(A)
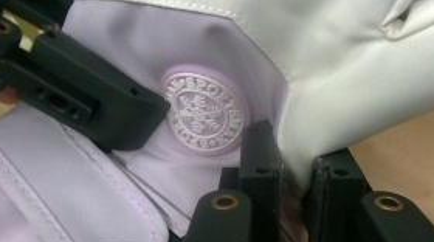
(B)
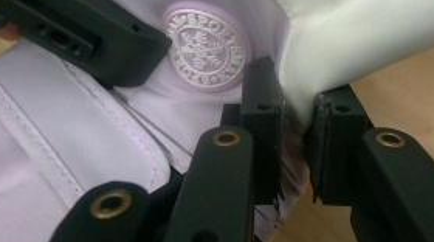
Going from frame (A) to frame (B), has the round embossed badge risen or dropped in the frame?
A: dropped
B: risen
B
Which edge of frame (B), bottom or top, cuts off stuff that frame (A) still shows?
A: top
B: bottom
A
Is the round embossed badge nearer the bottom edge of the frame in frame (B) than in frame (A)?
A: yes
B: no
B
